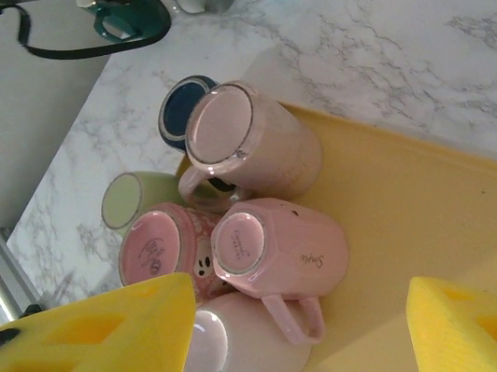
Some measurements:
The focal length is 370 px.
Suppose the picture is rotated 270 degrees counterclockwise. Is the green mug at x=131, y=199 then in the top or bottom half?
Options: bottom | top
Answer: top
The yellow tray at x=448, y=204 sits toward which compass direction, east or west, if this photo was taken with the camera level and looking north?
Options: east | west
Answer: east
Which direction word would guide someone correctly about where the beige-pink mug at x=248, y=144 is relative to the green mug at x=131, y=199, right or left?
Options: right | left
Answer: right
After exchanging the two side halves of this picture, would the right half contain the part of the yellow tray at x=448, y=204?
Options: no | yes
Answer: no
